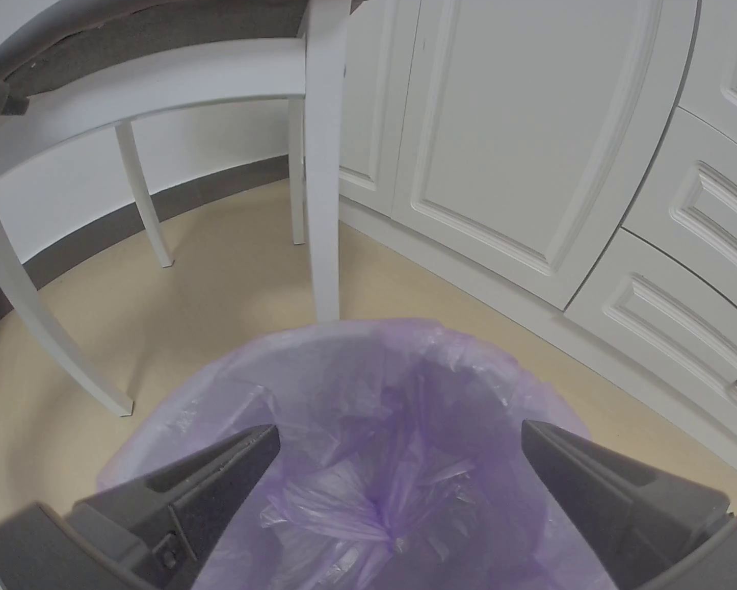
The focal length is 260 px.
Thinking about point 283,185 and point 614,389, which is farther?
point 283,185

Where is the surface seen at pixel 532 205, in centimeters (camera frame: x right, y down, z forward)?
(25.3, -14.1, 35.2)

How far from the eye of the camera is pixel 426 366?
0.460ft

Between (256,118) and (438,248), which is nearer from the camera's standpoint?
(438,248)

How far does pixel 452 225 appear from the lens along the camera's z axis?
478mm

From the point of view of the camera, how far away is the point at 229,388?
0.403 ft

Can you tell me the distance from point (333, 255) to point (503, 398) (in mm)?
182

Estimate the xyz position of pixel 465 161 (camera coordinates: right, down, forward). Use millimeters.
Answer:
(159, -226, 397)

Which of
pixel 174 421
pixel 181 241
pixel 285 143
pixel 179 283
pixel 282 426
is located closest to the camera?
pixel 174 421

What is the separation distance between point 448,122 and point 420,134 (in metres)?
0.061

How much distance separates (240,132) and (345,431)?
3.115 feet

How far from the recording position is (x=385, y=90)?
1.402 feet

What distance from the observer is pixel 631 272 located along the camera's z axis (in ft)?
0.901

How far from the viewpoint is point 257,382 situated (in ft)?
0.421

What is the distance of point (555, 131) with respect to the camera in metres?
0.275

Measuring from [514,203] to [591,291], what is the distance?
0.192 meters

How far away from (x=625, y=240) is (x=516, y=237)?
0.573 feet

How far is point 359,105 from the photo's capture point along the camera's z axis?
48.4 cm

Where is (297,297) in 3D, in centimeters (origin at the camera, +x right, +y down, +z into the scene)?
(-13.6, 0.4, 50.5)

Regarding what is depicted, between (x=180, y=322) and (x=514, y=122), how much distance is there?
65.0 cm

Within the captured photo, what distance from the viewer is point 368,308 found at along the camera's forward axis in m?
0.493

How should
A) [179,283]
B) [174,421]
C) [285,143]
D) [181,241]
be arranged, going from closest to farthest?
[174,421] < [179,283] < [181,241] < [285,143]

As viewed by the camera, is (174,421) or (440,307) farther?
(440,307)
